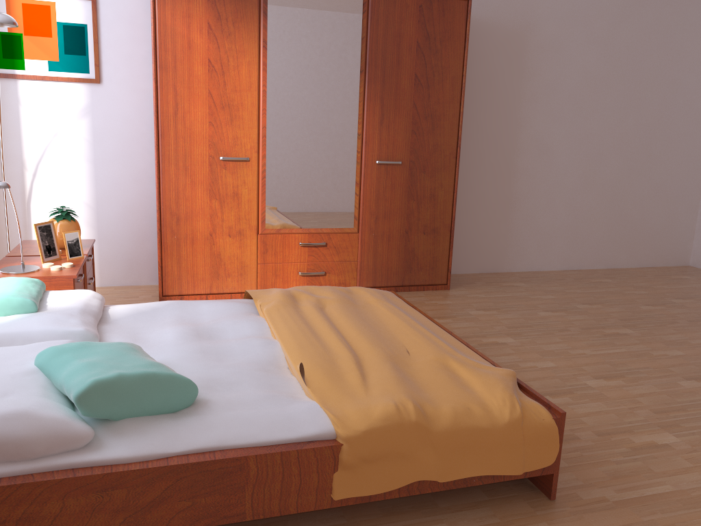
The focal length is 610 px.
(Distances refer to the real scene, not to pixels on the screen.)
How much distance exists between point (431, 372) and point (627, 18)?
420 centimetres

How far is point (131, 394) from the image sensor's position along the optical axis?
1.61m

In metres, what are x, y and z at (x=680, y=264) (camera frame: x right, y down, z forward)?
(3.05, 0.01, 5.62)

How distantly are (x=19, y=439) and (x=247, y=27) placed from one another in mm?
2847

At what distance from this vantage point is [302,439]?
63.9 inches

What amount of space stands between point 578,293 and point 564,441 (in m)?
2.41

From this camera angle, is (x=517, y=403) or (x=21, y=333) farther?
(x=21, y=333)

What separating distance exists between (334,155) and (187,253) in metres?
1.13

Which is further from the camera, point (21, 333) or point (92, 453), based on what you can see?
point (21, 333)

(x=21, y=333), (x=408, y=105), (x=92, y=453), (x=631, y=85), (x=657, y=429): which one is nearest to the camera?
(x=92, y=453)

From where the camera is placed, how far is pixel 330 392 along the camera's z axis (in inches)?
72.0

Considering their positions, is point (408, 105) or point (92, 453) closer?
point (92, 453)

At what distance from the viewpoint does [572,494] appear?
6.32ft

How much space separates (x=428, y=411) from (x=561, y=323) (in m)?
2.24

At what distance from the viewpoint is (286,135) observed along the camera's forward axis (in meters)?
3.82

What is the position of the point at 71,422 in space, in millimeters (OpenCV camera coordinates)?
(-688, 394, 1498)

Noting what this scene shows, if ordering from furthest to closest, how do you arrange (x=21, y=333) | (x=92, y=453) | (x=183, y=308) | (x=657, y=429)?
(x=183, y=308) → (x=657, y=429) → (x=21, y=333) → (x=92, y=453)

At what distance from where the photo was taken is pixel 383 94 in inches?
156

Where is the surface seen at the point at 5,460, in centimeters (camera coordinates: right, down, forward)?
(-81, 47, 143)

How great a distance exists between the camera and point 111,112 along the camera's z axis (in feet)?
12.8

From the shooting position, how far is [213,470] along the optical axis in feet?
5.00

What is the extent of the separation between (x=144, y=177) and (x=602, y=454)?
3212mm

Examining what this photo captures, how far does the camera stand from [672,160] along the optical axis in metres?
5.34
